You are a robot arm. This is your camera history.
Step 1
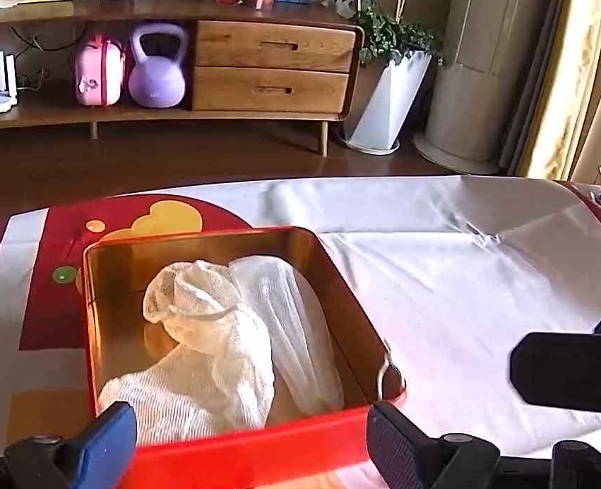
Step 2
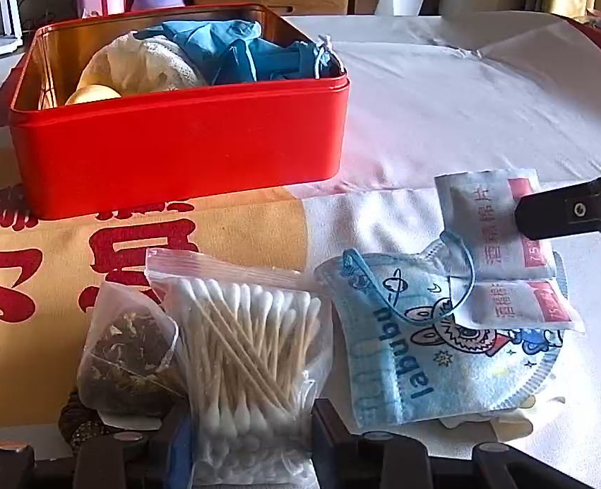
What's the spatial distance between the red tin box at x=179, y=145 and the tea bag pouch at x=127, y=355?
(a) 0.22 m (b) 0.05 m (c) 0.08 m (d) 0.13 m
d
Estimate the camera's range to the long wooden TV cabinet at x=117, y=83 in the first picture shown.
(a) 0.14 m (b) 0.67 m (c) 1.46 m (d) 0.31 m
c
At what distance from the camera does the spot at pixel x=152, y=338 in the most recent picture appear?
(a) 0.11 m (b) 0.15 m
b
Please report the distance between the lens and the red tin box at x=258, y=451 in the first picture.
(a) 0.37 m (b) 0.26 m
b
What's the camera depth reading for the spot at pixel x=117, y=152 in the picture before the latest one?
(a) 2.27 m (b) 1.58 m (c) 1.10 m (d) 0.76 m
b
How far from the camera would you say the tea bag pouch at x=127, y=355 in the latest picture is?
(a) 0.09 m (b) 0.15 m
b
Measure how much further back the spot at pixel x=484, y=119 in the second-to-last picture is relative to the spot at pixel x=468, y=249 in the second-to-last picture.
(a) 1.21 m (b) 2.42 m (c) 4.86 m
a
